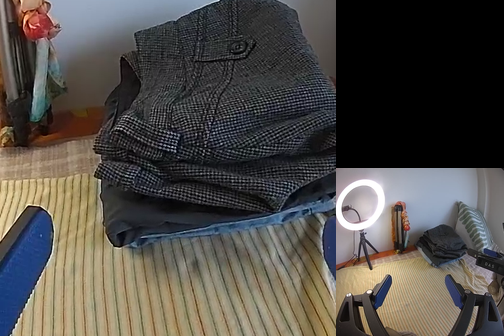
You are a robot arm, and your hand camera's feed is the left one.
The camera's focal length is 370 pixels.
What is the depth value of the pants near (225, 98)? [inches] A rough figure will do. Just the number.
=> 12
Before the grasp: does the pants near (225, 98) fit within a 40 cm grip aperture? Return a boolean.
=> true
